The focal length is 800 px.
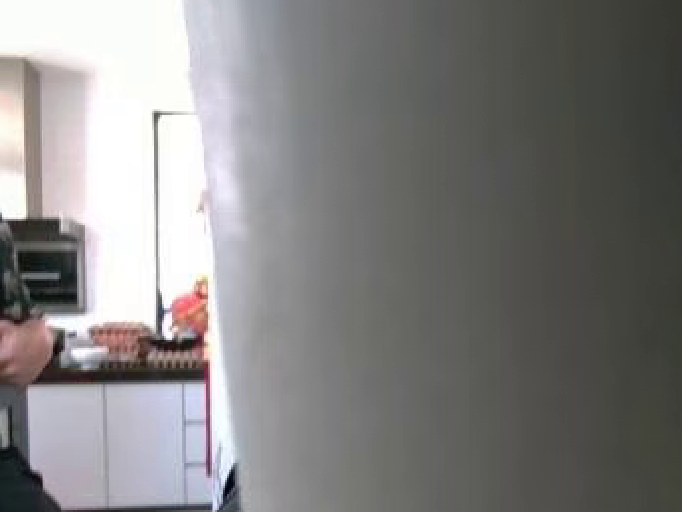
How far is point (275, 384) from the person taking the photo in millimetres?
54

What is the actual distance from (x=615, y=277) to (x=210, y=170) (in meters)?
0.028

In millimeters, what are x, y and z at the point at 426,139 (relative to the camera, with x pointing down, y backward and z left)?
(-6, -44, -5)

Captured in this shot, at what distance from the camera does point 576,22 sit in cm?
4.0

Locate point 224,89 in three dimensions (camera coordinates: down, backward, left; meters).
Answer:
(-0.010, -0.052, 0.007)

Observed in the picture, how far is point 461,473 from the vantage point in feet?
0.156

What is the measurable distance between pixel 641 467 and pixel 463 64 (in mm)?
25

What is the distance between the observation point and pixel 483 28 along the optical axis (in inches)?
1.64

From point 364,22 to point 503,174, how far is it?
0.036 ft

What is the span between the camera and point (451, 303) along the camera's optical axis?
4.6 cm

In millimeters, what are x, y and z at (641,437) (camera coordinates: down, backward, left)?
(11, -45, -17)

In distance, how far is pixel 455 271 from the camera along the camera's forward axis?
4.5 centimetres

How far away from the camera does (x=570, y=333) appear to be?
4.4 centimetres

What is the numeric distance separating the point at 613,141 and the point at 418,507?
0.025m

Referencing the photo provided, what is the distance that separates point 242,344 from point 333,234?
0.013 metres

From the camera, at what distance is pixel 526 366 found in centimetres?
4.5

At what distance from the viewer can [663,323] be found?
4.3cm
